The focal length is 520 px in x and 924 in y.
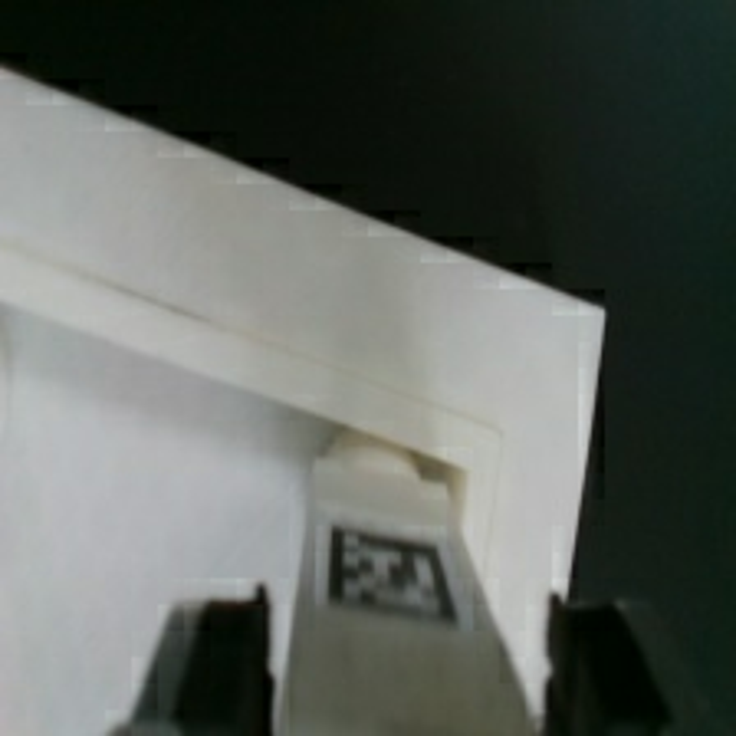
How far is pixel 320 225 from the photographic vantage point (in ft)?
0.376

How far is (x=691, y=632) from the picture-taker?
158 millimetres

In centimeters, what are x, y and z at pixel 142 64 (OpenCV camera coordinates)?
(-6.0, -4.4, 13.7)

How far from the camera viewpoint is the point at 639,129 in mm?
146

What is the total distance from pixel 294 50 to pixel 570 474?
9.3cm

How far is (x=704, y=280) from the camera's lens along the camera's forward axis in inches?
5.91

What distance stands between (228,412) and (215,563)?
0.082 ft

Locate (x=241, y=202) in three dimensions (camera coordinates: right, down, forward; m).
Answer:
(-0.029, -0.020, 0.113)

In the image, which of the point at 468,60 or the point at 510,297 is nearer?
the point at 510,297

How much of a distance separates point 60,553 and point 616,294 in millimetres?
161

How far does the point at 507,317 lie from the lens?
0.119m

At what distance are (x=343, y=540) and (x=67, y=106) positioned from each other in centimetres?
8.1

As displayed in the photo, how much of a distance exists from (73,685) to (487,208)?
13.9cm

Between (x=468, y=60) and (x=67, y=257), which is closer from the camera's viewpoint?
(x=67, y=257)

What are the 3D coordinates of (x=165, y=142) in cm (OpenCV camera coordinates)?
(-4.4, -2.6, 11.2)

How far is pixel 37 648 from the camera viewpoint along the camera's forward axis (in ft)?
0.480

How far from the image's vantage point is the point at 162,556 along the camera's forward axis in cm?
14.6

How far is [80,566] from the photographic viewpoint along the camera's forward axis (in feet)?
0.476

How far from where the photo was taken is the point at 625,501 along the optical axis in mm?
154

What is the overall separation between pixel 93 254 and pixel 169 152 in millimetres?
21
